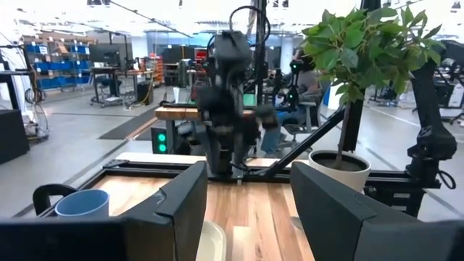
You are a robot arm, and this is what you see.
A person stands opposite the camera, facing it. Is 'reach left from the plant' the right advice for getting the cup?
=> no
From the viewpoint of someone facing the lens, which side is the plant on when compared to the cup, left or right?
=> left
